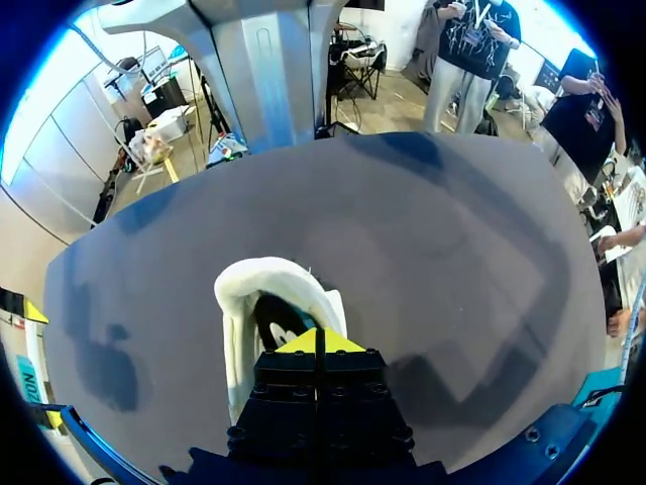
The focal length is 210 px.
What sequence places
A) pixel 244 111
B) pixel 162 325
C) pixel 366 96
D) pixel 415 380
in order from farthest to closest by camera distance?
1. pixel 366 96
2. pixel 244 111
3. pixel 162 325
4. pixel 415 380

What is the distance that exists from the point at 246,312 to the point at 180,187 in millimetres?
271

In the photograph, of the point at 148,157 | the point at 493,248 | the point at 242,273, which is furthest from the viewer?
the point at 148,157

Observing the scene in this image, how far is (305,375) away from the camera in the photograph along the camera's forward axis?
0.071 m

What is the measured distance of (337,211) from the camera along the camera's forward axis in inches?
9.55

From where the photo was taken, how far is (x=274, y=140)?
577 mm

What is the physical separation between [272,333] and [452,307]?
0.619 feet

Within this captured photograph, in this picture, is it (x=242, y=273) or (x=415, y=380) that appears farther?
(x=415, y=380)

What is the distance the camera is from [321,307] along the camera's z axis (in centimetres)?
10.4

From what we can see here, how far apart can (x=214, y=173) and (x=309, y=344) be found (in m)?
0.285

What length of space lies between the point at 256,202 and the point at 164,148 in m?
1.925

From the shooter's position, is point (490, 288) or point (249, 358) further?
point (490, 288)

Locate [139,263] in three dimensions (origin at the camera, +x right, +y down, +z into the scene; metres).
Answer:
(-0.259, 0.022, 0.222)

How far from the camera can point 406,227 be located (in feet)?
0.764

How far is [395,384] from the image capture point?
6.59 inches

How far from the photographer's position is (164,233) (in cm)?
23.8

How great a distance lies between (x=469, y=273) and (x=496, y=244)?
75mm

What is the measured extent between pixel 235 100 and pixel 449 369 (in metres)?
0.716

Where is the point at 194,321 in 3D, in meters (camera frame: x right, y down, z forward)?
(-0.139, 0.081, 0.194)

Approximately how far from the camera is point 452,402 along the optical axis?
0.151 m

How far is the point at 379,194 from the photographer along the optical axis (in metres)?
0.252

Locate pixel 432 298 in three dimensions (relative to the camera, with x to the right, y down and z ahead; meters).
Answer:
(0.117, 0.054, 0.200)

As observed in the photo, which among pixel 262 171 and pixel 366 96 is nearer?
pixel 262 171
